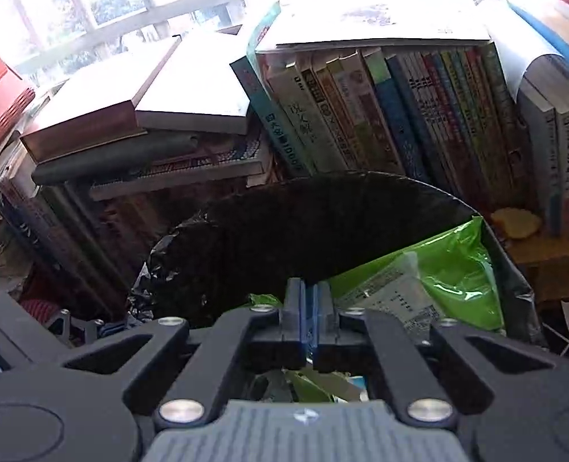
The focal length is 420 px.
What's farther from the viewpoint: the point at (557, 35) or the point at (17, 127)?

the point at (17, 127)

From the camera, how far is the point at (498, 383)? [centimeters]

6.2 cm

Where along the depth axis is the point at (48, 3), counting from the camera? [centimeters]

52.4 cm

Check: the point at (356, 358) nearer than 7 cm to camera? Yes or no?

no

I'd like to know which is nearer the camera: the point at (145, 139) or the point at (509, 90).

the point at (509, 90)

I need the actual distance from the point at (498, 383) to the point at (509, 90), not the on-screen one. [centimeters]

33.7 cm

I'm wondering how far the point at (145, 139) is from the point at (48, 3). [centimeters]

39.3 cm

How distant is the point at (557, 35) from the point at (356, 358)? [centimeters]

33.9 cm

